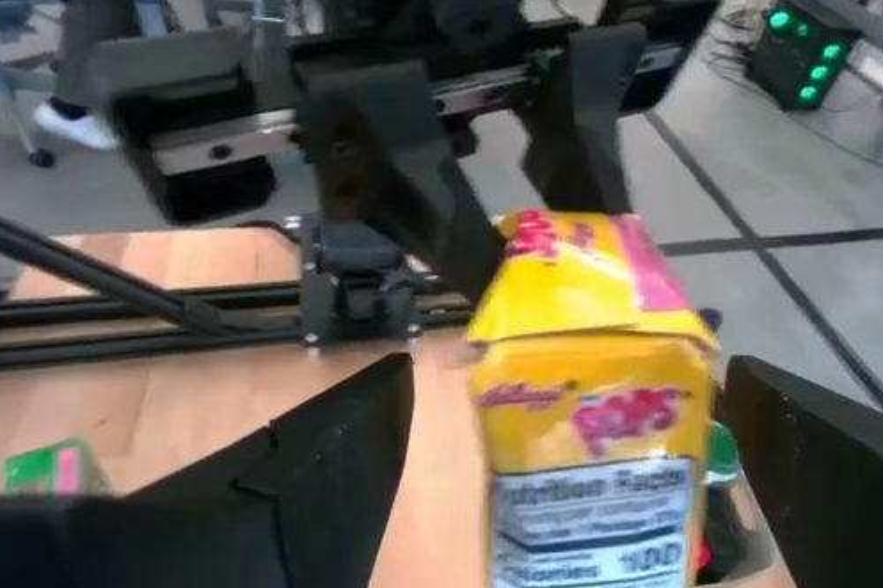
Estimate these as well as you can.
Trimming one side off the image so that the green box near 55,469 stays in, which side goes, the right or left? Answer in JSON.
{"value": "right"}
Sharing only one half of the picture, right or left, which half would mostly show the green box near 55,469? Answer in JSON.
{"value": "left"}
